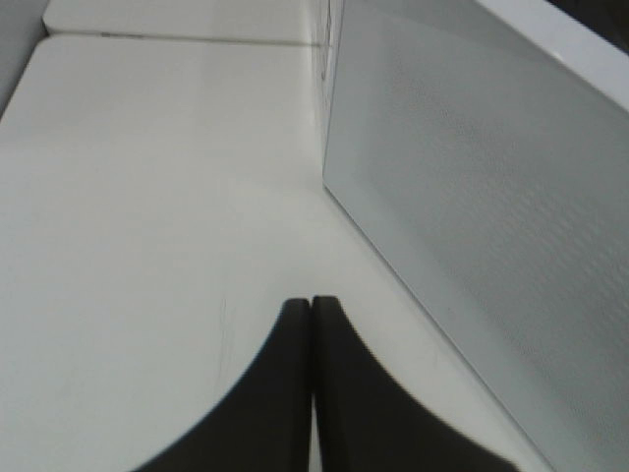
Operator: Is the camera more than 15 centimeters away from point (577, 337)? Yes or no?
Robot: yes
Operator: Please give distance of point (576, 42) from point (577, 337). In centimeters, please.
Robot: 15.9
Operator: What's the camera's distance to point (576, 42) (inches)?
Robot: 8.8
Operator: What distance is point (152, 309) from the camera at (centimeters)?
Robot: 41.0
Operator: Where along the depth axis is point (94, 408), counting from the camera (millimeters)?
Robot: 362
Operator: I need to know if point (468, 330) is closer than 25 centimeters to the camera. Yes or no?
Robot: no
